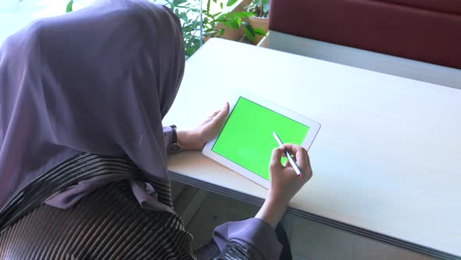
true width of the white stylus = 1 centimeter
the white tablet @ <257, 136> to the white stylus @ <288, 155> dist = 12 centimeters
